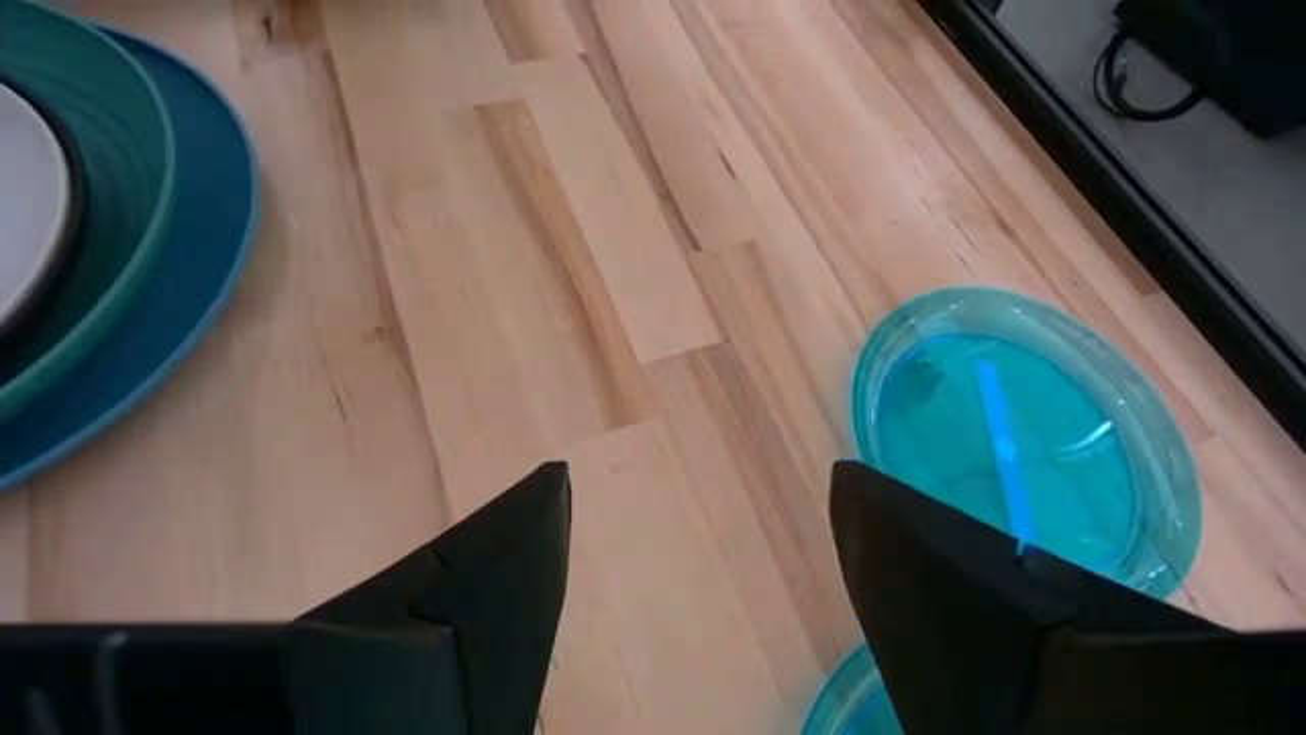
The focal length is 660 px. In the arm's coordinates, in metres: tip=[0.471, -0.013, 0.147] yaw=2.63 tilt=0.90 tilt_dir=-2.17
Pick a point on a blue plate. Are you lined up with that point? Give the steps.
Blue plate: at (125, 368)
Where the gripper would land if it went straight down: (634, 638)
Offset right in the picture ≈ -0.190 m
Offset up in the picture ≈ 0.084 m
Picture right, in the arm's axes = (cos(yaw), sin(yaw)) = (cos(2.63), sin(2.63)) = (-0.872, 0.490)
Picture up, in the arm's axes = (-sin(yaw), cos(yaw)) = (-0.490, -0.872)
Move = offset right * picture right + offset up * picture up = -0.190 * (-0.872, 0.490) + 0.084 * (-0.490, -0.872) = (0.125, -0.166) m
New position = tip + move = (0.471, -0.013) + (0.125, -0.166) = (0.596, -0.179) m
Distance to move = sqrt(0.125^2 + (-0.166)^2) = 0.208 m
Lined up (within 0.02 m)? 0.208 >= 0.02, so no
